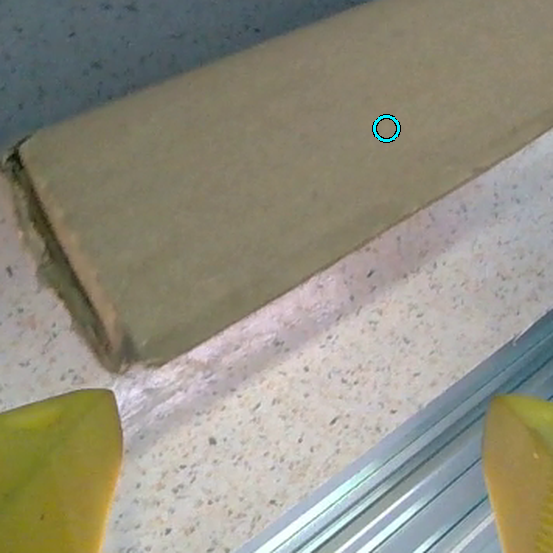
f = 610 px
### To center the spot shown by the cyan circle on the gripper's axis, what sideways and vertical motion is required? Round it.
Right: 2cm and up: 2cm.

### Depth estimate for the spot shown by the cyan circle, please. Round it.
14cm.

